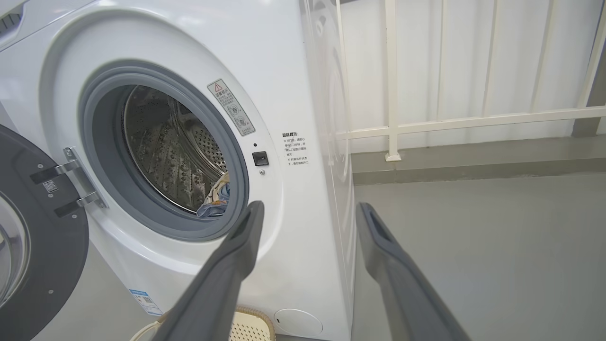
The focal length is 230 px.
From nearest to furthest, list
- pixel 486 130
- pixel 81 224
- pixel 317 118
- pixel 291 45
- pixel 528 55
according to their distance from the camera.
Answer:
1. pixel 291 45
2. pixel 317 118
3. pixel 81 224
4. pixel 528 55
5. pixel 486 130

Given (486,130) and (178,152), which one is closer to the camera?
(178,152)

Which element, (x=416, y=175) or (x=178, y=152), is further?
(x=416, y=175)

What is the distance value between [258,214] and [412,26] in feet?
3.502

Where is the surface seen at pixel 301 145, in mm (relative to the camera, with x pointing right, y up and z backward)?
(-2, 33, -299)

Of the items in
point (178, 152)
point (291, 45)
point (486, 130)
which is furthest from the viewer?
point (486, 130)

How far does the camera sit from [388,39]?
878 mm

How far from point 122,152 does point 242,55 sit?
0.368 m

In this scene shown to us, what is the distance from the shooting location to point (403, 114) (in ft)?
3.368

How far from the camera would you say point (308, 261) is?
385 mm

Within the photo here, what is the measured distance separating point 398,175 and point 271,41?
91.3 cm

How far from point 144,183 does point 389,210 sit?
0.803 metres

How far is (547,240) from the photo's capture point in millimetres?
628

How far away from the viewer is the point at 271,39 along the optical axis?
0.828ft

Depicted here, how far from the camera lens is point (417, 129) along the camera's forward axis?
3.319 ft

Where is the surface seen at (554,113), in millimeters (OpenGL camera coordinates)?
(1014, 233, -887)

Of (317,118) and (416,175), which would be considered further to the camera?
(416,175)

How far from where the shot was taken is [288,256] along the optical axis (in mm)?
391

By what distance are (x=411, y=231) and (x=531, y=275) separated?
0.309 m

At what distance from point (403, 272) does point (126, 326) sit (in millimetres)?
880

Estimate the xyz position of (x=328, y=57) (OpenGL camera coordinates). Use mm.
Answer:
(41, 185, -374)

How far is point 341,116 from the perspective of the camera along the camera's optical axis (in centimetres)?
51.0

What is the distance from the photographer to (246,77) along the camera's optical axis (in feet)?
0.905
